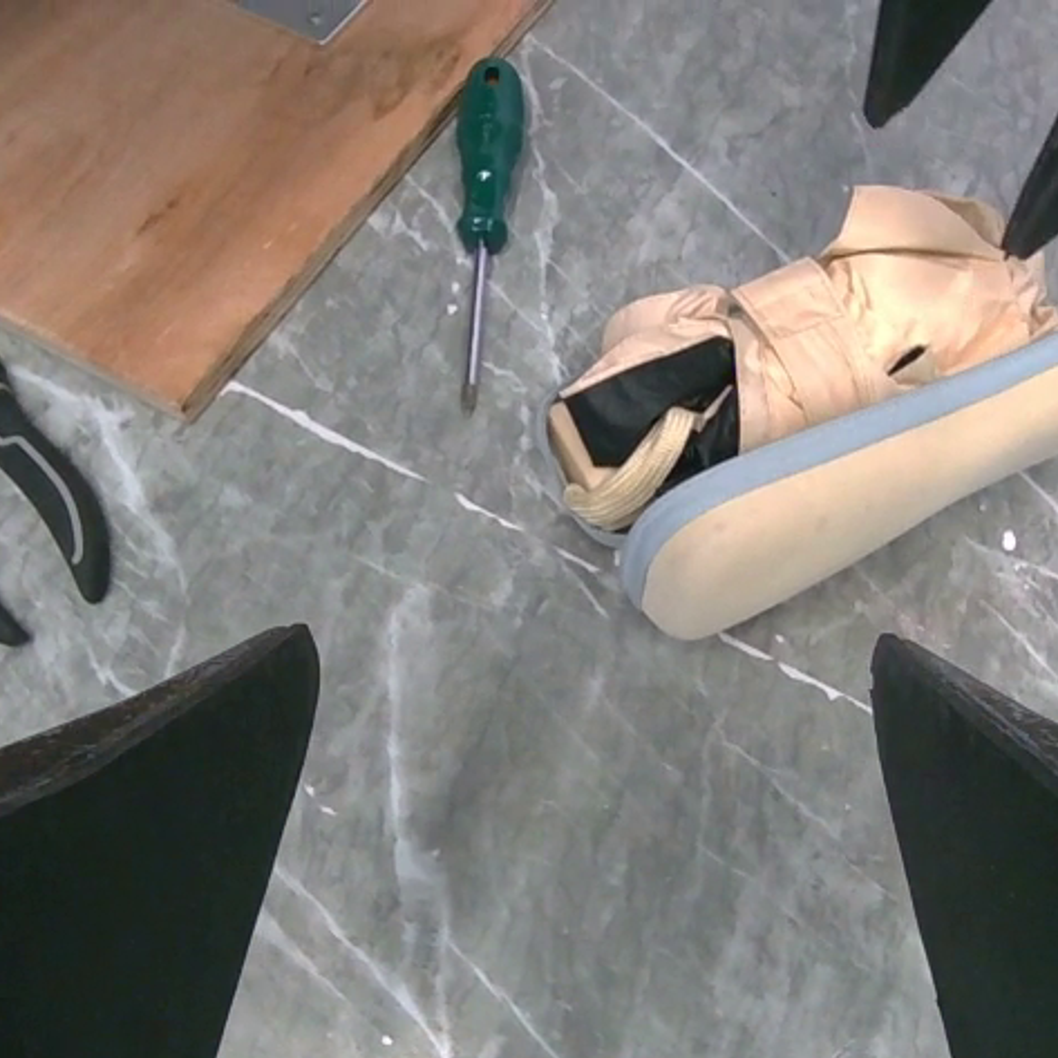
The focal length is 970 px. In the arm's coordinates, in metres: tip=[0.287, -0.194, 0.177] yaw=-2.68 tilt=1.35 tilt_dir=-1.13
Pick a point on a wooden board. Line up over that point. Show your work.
Wooden board: at (115, 162)
Where the gripper would land: (578, 839)
Gap right in the picture ≈ -0.190 m
Gap up in the picture ≈ 0.247 m
Picture right, in the arm's axes = (cos(yaw), sin(yaw)) = (cos(-2.68), sin(-2.68)) = (-0.895, -0.445)
Picture up, in the arm's axes = (-sin(yaw), cos(yaw)) = (0.445, -0.895)
Move = gap right × picture right + gap up × picture up = -0.190 × (-0.895, -0.445) + 0.247 × (0.445, -0.895) = (0.280, -0.137) m
Target = tip + move = (0.287, -0.194) + (0.280, -0.137) = (0.567, -0.331) m
Distance to move = √(0.280² + (-0.137)²) = 0.312 m
Lined up to begin with (within 0.02 m)? 0.312 ≥ 0.02, so no
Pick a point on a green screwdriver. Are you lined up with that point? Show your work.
Green screwdriver: at (490, 124)
Where the gripper would land: (578, 839)
Gap right in the picture ≈ -0.045 m
Gap up in the picture ≈ 0.271 m
Picture right, in the arm's axes = (cos(yaw), sin(yaw)) = (cos(-2.68), sin(-2.68)) = (-0.895, -0.445)
Picture up, in the arm's axes = (-sin(yaw), cos(yaw)) = (0.445, -0.895)
Move = gap right × picture right + gap up × picture up = -0.045 × (-0.895, -0.445) + 0.271 × (0.445, -0.895) = (0.161, -0.223) m
Target = tip + move = (0.287, -0.194) + (0.161, -0.223) = (0.448, -0.417) m
Distance to move = √(0.161² + (-0.223)²) = 0.275 m
Lined up (within 0.02 m)? 0.275 ≥ 0.02, so no
